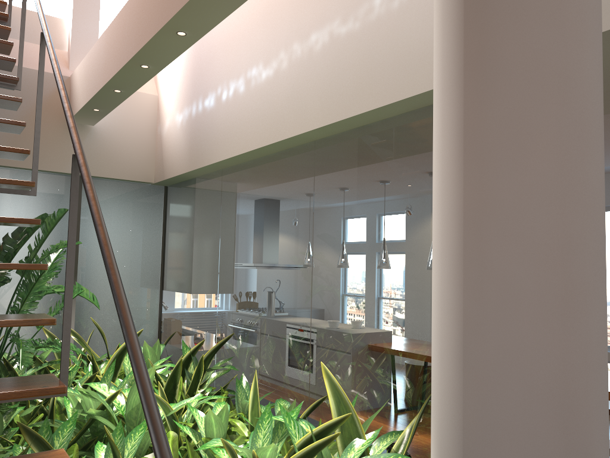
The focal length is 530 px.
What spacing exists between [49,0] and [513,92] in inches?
241

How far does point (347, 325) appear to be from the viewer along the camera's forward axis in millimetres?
2735

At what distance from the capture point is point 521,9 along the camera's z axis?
3.14 ft

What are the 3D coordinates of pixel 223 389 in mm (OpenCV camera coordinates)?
(-518, 1019, 3364)

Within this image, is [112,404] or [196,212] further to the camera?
[196,212]

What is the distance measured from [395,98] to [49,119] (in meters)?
3.26

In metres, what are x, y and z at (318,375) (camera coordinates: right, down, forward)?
(0.07, 0.81, 2.91)

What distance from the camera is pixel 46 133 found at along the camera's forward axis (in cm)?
436

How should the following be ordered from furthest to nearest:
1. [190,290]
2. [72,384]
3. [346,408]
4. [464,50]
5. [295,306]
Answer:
[190,290] → [72,384] → [295,306] → [346,408] → [464,50]

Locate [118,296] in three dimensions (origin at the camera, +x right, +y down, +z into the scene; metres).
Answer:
(-0.40, 0.14, 1.13)

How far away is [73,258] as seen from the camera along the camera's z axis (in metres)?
1.57

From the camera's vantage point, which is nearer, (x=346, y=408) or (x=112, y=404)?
(x=346, y=408)

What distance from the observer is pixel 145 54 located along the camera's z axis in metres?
2.99

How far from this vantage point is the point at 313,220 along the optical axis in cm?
304

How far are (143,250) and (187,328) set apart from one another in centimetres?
94

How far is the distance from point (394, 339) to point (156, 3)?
6.81 ft

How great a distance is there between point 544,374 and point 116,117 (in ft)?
14.8

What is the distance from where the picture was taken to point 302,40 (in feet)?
9.79

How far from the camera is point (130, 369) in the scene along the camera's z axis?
3538 millimetres

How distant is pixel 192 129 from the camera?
165 inches

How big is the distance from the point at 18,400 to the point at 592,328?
1.44 meters

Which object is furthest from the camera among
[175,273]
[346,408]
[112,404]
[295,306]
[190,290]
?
[175,273]
